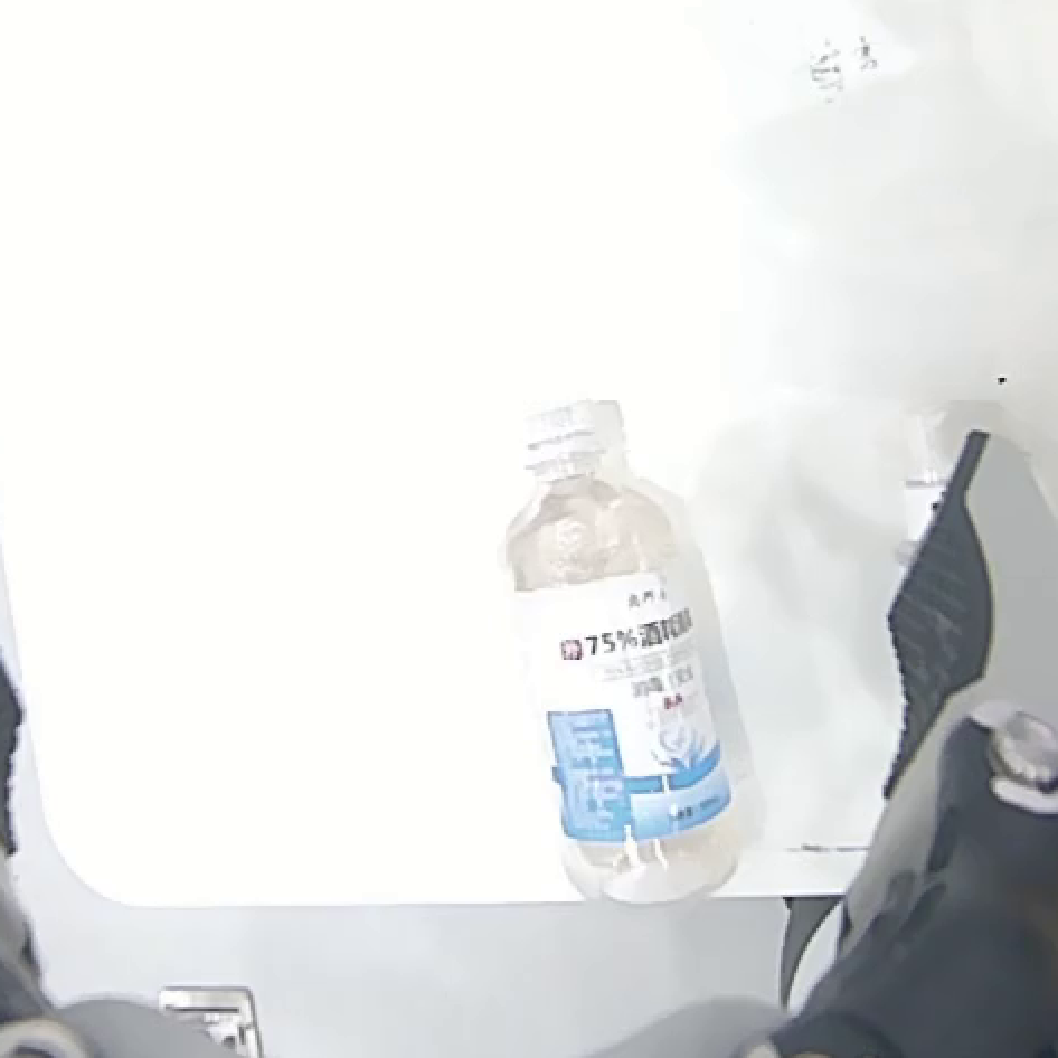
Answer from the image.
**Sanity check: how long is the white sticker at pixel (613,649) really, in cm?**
9.0 cm

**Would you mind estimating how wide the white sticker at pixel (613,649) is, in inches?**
2.3 in

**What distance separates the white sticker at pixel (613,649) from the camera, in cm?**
37.1 cm

